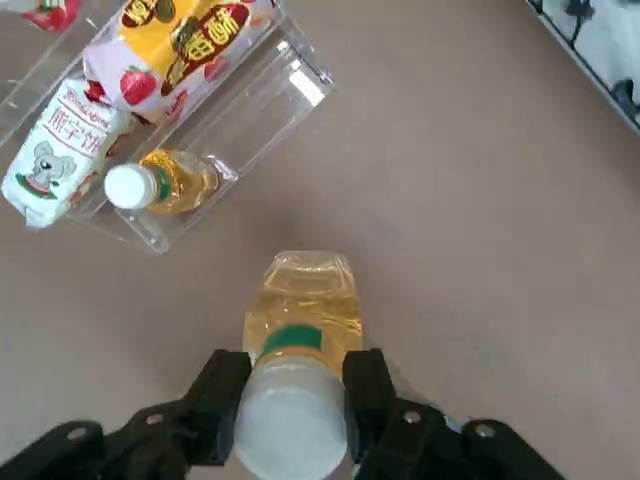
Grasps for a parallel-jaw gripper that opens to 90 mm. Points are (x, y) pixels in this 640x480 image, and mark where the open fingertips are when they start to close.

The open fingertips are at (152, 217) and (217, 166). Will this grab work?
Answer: No

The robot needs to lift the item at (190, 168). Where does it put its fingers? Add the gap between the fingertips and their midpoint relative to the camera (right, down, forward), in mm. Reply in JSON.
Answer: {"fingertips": [[144, 153], [152, 217]], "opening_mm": 62, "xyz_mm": [-168, -56, 371]}

